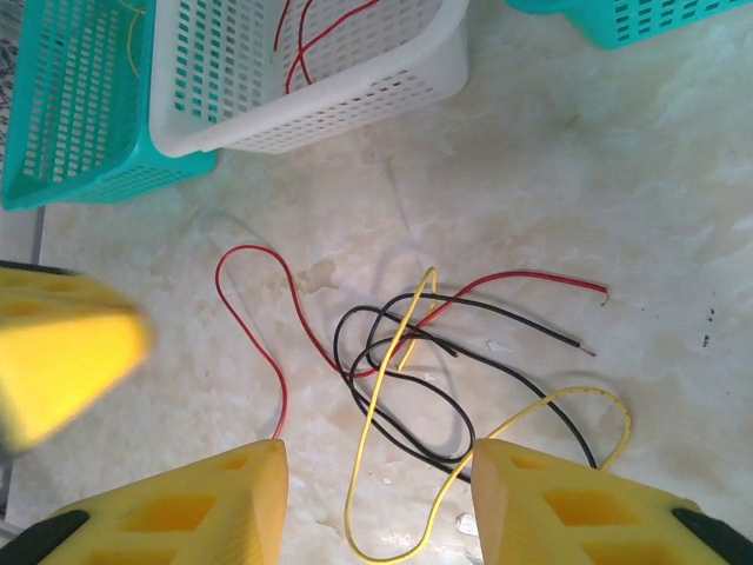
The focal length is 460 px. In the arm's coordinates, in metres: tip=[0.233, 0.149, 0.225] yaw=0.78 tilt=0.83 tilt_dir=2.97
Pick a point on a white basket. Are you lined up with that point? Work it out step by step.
White basket: pixel (395, 59)
Where the gripper would land if it went straight down: (572, 406)
Gap right in the picture ≈ -0.056 m
Gap up in the picture ≈ 0.184 m
Picture right, in the arm's axes = (cos(yaw), sin(yaw)) = (cos(0.78), sin(0.78)) = (0.711, 0.703)
Picture up, in the arm's axes = (-sin(yaw), cos(yaw)) = (-0.703, 0.711)
Move = gap right × picture right + gap up × picture up = -0.056 × (0.711, 0.703) + 0.184 × (-0.703, 0.711) = (-0.169, 0.091) m
Goal = tip + move = (0.233, 0.149) + (-0.169, 0.091) = (0.064, 0.240) m
Distance to move = √((-0.169)² + 0.091²) = 0.192 m
Lined up (within 0.02 m)? 0.192 ≥ 0.02, so no
